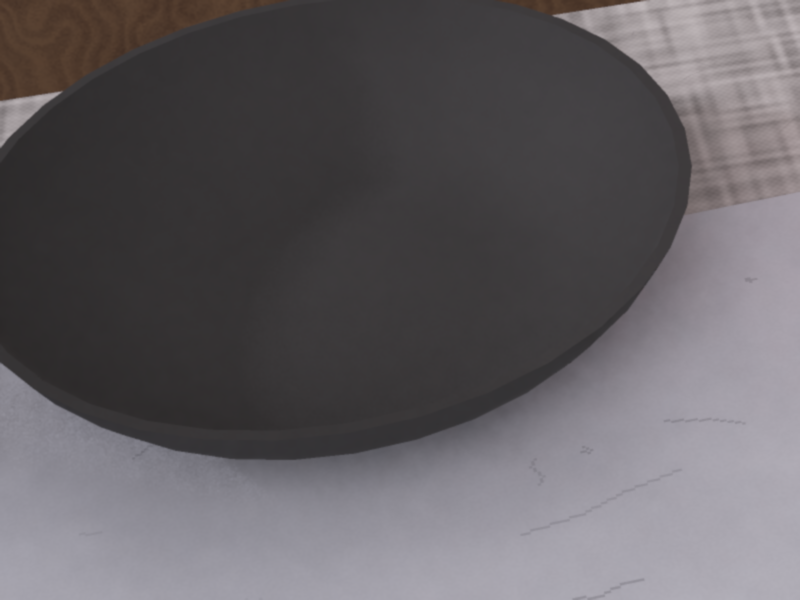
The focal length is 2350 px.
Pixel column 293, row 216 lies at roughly 0.594m from the camera.
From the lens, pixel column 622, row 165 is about 0.563m away.
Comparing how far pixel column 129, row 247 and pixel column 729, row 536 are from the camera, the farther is pixel column 129, row 247.
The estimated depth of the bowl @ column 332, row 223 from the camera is 0.589m.
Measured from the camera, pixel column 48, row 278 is 0.565m away.
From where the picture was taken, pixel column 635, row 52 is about 0.639m away.
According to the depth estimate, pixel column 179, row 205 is 0.596m from the camera.
